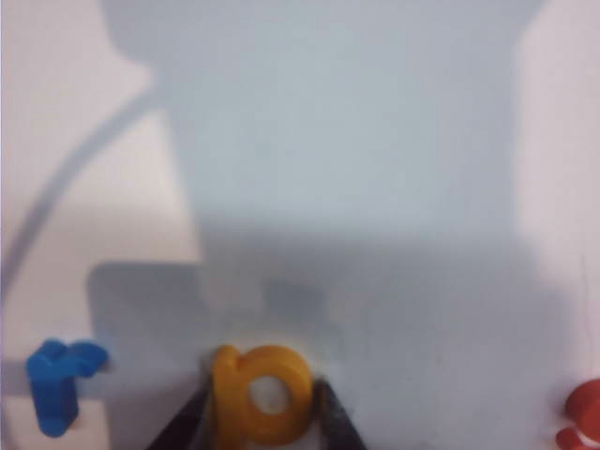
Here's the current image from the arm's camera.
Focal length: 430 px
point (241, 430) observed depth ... 3.9 inches
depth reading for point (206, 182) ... 3.5 inches
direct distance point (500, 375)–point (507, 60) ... 2.7 inches
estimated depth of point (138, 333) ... 4.0 inches
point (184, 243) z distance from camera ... 3.7 inches
